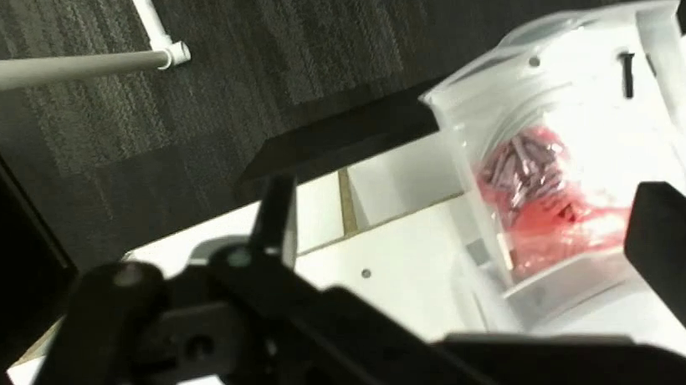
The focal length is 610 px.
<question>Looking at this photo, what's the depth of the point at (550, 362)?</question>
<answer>3.6 inches</answer>
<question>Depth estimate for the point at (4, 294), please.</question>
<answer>42.6 inches</answer>
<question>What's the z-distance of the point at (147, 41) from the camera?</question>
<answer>47.7 inches</answer>
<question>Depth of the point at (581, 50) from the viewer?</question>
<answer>15.7 inches</answer>
